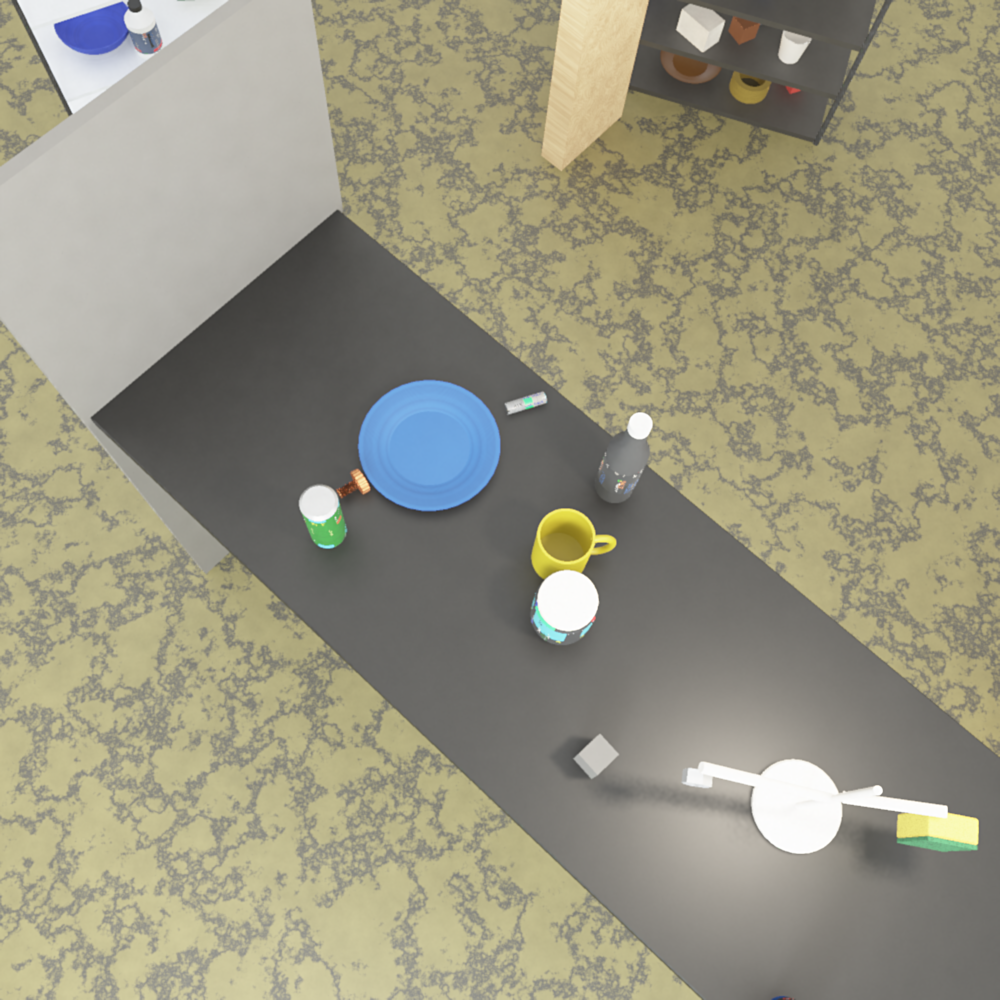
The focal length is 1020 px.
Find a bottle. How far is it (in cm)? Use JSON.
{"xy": [624, 460], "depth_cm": 142.8}
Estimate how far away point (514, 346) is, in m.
2.62
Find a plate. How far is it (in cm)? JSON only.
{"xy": [429, 445], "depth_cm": 158.2}
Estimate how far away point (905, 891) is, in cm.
139.7
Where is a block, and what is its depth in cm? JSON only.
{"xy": [596, 756], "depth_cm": 137.9}
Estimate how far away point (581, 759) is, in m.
1.39
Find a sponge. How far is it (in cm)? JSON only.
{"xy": [938, 832], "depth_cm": 123.0}
